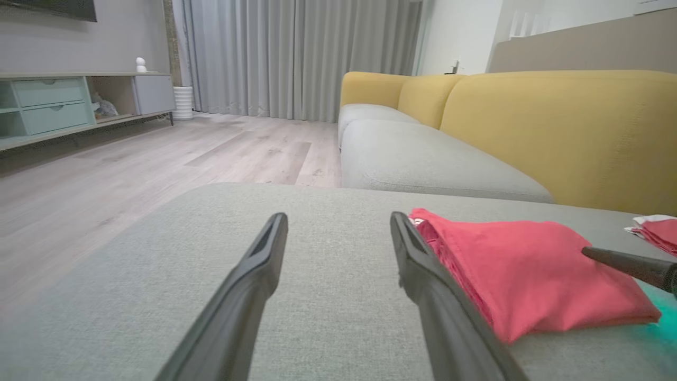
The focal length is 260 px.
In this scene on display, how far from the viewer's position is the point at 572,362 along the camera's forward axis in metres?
0.20

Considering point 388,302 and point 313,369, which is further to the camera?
point 388,302

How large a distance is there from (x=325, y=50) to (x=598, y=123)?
3.39 m

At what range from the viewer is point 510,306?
0.21 metres

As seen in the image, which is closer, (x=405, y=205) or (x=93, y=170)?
(x=405, y=205)

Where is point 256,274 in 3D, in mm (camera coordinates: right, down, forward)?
(-23, 21, 74)

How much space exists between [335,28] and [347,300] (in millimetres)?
3825

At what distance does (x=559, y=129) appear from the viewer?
752 millimetres

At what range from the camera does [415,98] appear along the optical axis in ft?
7.10

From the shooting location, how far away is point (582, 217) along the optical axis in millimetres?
446

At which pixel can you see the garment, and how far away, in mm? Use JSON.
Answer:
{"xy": [524, 270], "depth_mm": 233}

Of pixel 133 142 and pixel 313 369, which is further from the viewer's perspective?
pixel 133 142

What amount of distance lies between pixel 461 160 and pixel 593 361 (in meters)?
0.68

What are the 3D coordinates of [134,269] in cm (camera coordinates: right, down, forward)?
(-21.3, 7.1, 26.4)

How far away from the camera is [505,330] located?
0.627 feet

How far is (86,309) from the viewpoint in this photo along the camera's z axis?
21.6 centimetres

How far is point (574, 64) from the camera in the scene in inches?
41.56

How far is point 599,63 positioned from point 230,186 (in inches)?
55.23
